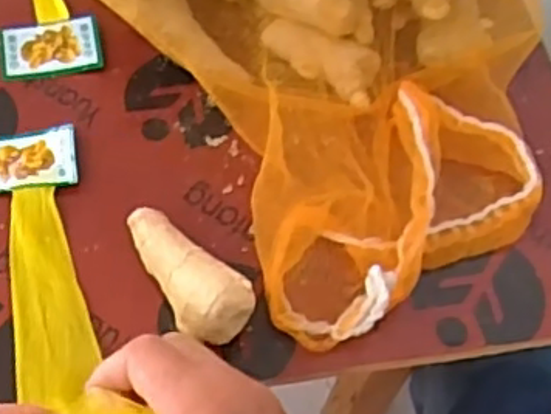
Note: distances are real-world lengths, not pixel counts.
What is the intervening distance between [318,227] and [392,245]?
40 mm

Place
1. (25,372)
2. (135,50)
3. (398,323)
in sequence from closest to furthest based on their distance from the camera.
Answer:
(25,372), (398,323), (135,50)

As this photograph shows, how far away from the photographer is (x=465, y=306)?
462mm

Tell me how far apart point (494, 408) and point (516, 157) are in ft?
0.558

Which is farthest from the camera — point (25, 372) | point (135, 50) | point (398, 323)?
point (135, 50)

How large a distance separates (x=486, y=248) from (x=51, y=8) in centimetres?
30.1

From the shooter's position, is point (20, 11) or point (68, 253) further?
point (20, 11)

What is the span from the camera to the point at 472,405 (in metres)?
0.577

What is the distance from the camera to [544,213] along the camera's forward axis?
49.9cm

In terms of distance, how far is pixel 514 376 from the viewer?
569mm

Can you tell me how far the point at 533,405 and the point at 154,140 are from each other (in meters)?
0.293

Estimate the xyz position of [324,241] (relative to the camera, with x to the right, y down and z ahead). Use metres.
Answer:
(0.026, 0.018, 0.461)

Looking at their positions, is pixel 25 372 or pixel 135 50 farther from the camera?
pixel 135 50

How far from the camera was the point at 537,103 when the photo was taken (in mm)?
541

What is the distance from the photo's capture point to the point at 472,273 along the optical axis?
1.546 feet

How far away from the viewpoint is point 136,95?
51.0 centimetres

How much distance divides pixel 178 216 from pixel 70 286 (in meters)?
0.071

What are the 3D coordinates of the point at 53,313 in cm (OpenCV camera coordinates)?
(-11.3, 5.4, 43.2)

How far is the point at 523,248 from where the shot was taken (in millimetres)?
488

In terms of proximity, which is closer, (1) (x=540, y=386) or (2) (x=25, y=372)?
(2) (x=25, y=372)

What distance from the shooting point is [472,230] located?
47.9cm

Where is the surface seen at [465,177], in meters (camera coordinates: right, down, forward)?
(0.108, -0.017, 0.502)

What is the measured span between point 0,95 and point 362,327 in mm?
252
